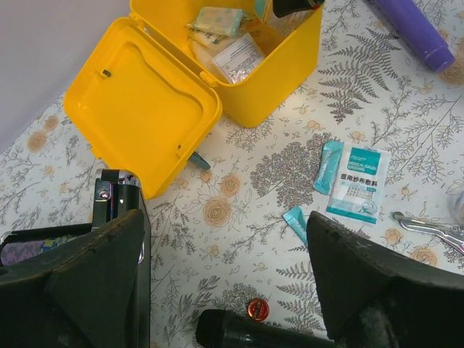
lens-to-white packet located at (357, 196) distance:
389 mm
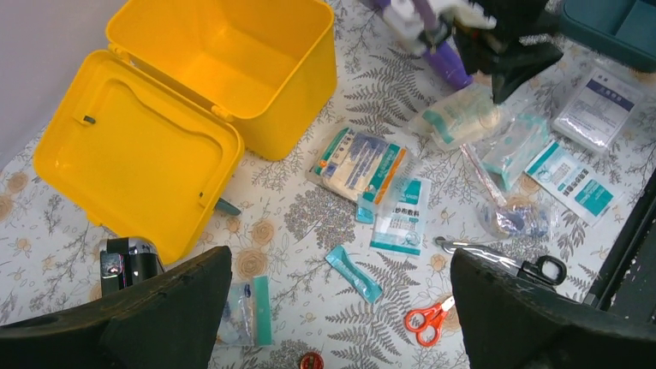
lens-to-white packet located at (596, 111) distance:
443 mm
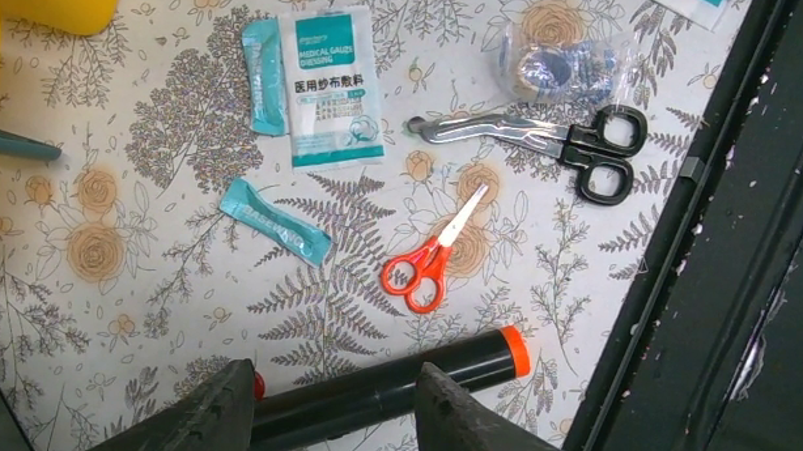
lens-to-white packet located at (334, 100) distance:
358 mm
